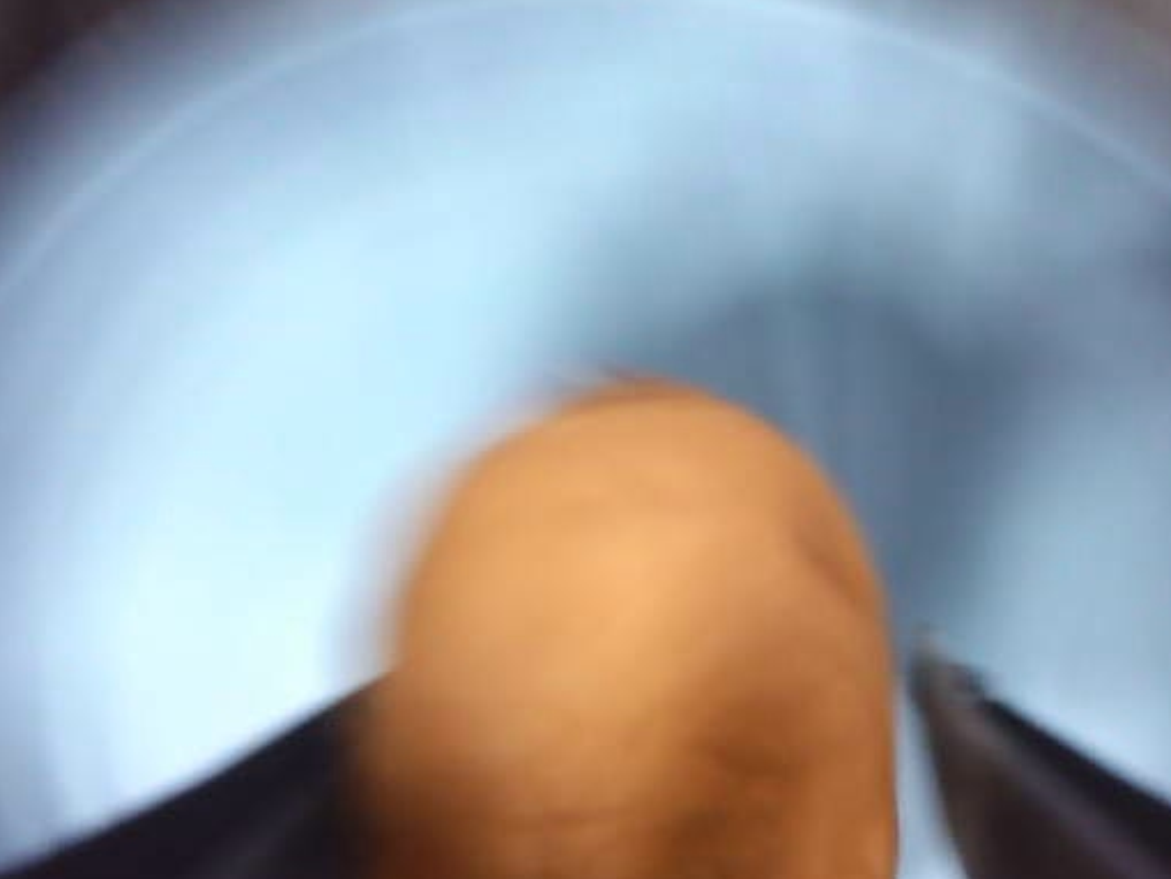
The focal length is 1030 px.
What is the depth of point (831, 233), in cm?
12.3
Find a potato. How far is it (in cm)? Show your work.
Position in the image: (631, 581)
Edge pixels: (362, 709), (893, 709)
Size in pixels = 893 − 362 = 531 px
Real size ≈ 5.1 cm
Depth = focal length × real size / size in pixels = 1030 × 5.1 / 531 = 9.9 cm
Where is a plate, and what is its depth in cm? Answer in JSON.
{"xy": [194, 281], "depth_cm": 12.8}
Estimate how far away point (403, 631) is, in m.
0.098
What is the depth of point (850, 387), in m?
0.132
